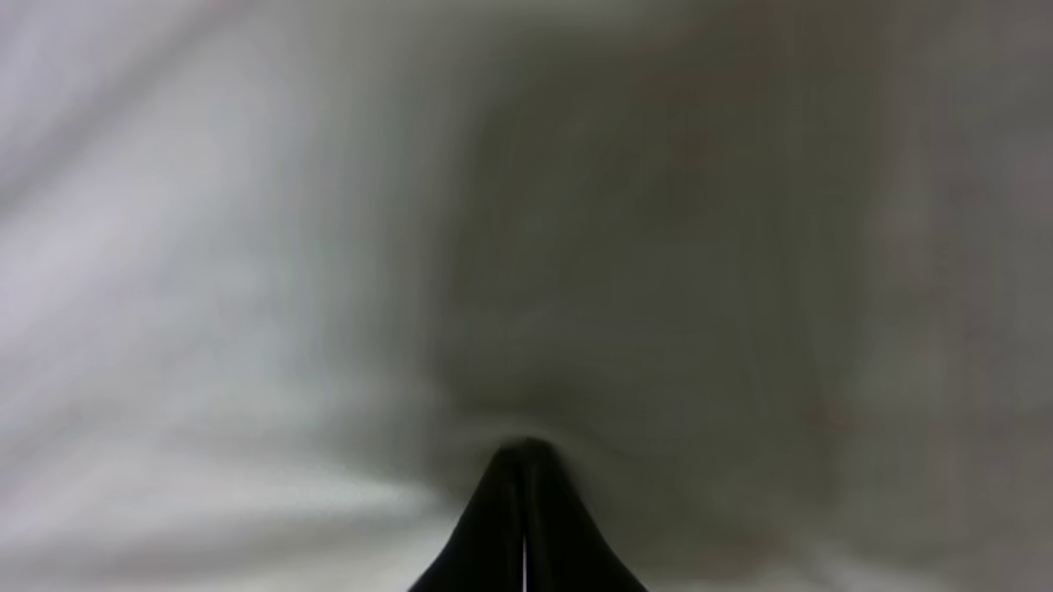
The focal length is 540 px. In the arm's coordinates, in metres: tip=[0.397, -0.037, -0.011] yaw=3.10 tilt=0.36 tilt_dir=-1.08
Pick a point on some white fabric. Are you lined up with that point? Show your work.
White fabric: pixel (247, 247)
Where the gripper would land: (530, 464)
Gap right in the image ≈ -0.056 m
Gap up in the image ≈ 0.042 m
Image right, in the arm's axes = (cos(yaw), sin(yaw)) = (cos(3.10), sin(3.10)) = (-0.999, 0.042)
Image up, in the arm's axes = (-sin(yaw), cos(yaw)) = (-0.042, -0.999)
Move = gap right × image right + gap up × image up = -0.056 × (-0.999, 0.042) + 0.042 × (-0.042, -0.999) = (0.054, -0.044) m
New position = tip + move = (0.397, -0.037) + (0.054, -0.044) = (0.451, -0.081) m
Length of the move = √(0.054² + (-0.044)²) = 0.070 m
Lined up (within 0.02 m)? 0.070 ≥ 0.02, so no
